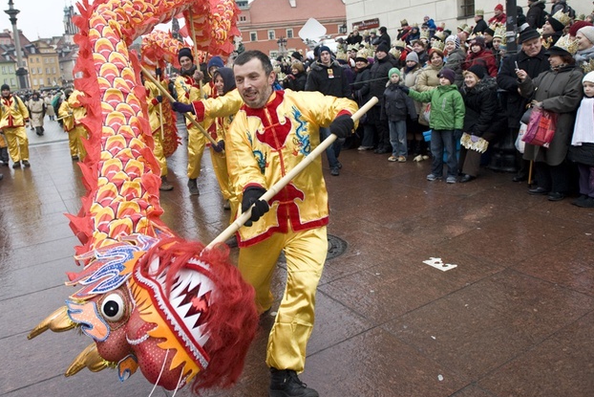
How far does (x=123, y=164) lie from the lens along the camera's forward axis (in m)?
3.18

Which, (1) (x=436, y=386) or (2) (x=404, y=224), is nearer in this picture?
(1) (x=436, y=386)

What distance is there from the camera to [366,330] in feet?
12.5

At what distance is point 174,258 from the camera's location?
2295mm

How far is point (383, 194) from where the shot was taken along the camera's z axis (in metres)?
7.31

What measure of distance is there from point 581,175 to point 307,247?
4411 mm

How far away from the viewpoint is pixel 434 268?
475 centimetres

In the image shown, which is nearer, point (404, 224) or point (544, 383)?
point (544, 383)

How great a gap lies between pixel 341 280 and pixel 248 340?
2.35m

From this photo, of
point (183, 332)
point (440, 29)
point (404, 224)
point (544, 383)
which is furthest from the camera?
point (440, 29)

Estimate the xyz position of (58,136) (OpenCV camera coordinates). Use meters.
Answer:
(-9.31, -2.43, 20.88)

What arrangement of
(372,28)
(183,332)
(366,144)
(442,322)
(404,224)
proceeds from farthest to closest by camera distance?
(372,28) > (366,144) > (404,224) > (442,322) > (183,332)

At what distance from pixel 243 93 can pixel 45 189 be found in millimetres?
7845

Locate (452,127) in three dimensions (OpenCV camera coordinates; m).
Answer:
(2.16, -0.98, 7.50)

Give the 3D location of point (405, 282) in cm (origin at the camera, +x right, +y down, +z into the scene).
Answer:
(90, 70, 451)

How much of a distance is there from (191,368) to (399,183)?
5993 millimetres

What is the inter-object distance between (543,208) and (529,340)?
307 centimetres

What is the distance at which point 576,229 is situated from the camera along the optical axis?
17.8 ft

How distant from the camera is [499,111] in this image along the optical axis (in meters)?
7.41

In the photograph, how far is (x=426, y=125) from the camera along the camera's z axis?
359 inches

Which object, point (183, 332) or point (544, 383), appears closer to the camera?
point (183, 332)

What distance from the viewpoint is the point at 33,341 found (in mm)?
4036

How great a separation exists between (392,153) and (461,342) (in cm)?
625
